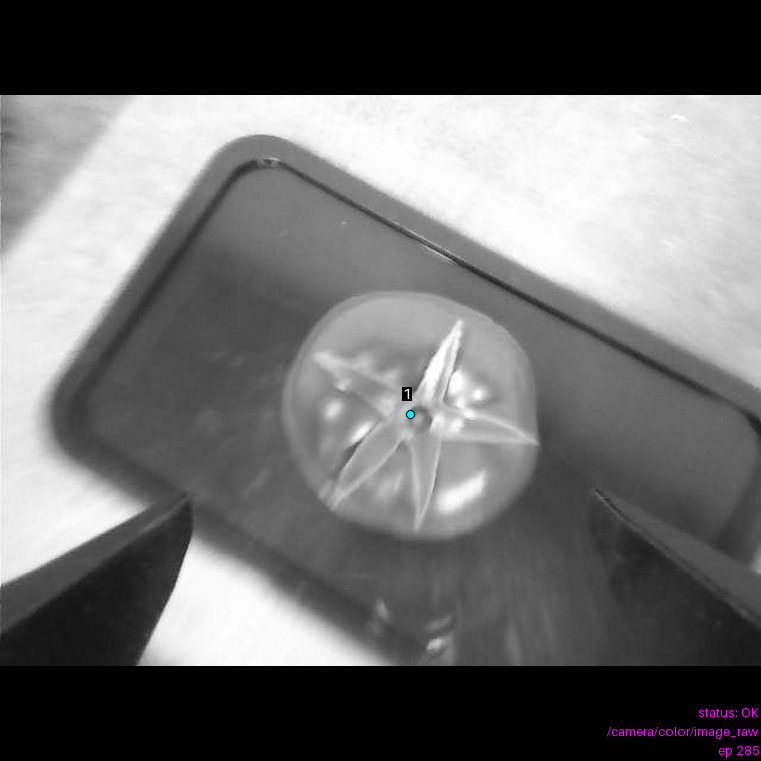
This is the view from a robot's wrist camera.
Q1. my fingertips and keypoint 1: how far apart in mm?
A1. ~31 mm.

